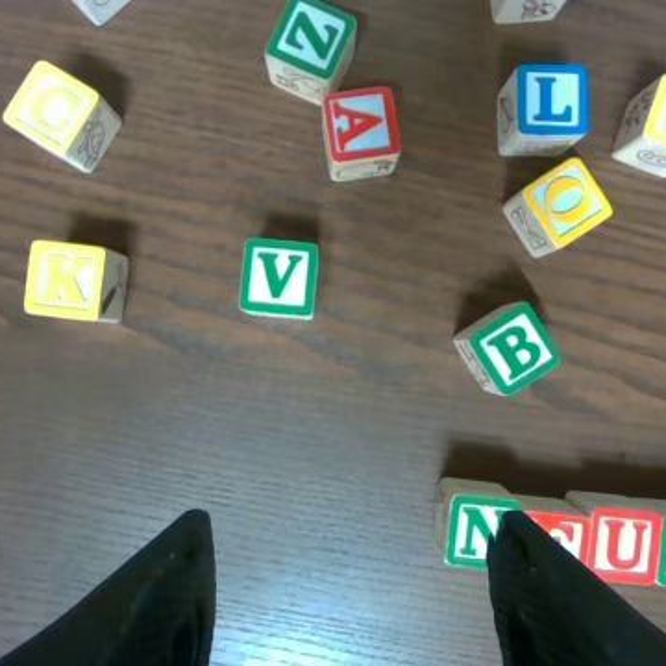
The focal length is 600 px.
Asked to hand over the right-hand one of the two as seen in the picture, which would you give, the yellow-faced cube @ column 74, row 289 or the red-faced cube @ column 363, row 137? The red-faced cube.
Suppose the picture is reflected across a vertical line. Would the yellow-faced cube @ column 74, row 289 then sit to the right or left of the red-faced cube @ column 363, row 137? Right.
